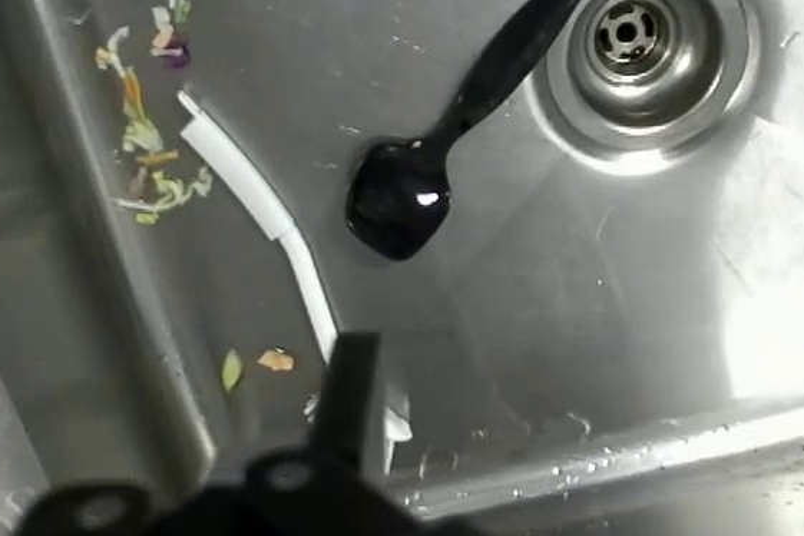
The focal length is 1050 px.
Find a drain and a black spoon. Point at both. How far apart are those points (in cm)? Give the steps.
Drain: pixel (652, 60), depth ≈ 59.1 cm
Black spoon: pixel (397, 204), depth ≈ 56.3 cm
Gap across the image ≈ 16.4 cm
Depth gap = 59.1 − 56.3 = 2.8 cm
Total distance = √(gap across the image² + depth gap²) = √(16.4² + 2.8²) = 16.6 cm
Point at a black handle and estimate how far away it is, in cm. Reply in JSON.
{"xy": [512, 53], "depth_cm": 56.8}
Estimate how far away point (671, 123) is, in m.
0.60
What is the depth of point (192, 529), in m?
0.11
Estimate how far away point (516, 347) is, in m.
0.65
